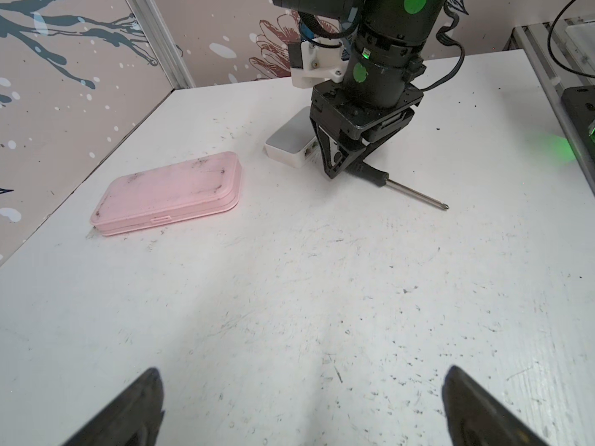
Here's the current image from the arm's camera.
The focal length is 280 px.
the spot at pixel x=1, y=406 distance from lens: 27.3 centimetres
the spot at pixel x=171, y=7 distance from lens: 61.6 centimetres
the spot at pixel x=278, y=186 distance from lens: 37.5 centimetres
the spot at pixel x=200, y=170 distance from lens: 38.6 centimetres
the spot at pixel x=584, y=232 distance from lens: 24.2 centimetres
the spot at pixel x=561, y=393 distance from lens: 18.2 centimetres
